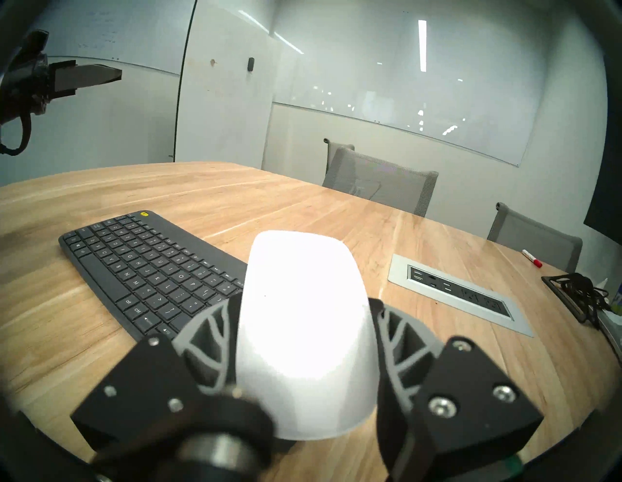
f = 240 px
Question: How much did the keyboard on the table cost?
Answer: Can't tell from the photo.

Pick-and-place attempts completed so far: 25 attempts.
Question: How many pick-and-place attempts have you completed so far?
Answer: I have completed 25 attempts so far.

Question: What's the length of the vector from the dark grey keyboard at (144, 270) to point (117, 52)? A rough figure will do.
Answer: 2.03 metres.

Question: closest to cam between point (141, 260) and the glossy white mouse at (303, 320)?
Answer: The glossy white mouse at (303, 320).

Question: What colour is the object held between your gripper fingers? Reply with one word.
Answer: White

Question: What's the depth to the dark grey keyboard at (144, 270)? A rough figure will do.
Answer: 0.22 metres.

Question: From where this photo was taken, how far away is point (442, 82)? A rough figure will do.
Answer: 2.06 metres.

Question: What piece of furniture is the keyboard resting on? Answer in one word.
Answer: Table

